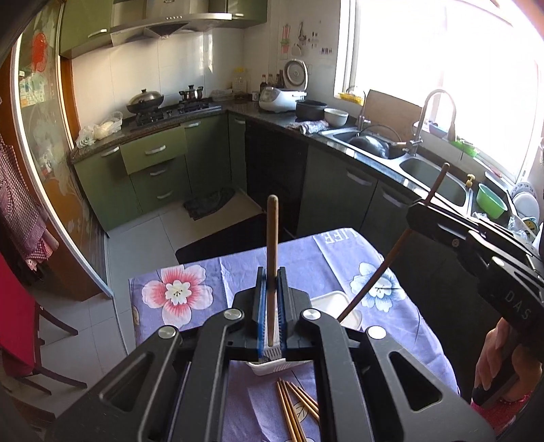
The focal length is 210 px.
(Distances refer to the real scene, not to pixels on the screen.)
- Distance (the point at (x=119, y=272), the point at (x=426, y=210)): 1.7 m.
- the point at (x=245, y=213) camera distance: 1.7 m.
- the point at (x=313, y=59) distance from viewpoint: 1.2 m.
- farther target (the point at (x=426, y=210), the point at (x=119, y=272)): The point at (x=119, y=272).
- direct distance the point at (x=313, y=59)–the point at (x=245, y=213): 1.4 m.
- depth at the point at (x=405, y=119): 0.9 m.
- the point at (x=373, y=256) range from camera: 0.5 m.
- the point at (x=130, y=265) distance from viewpoint: 1.3 m.
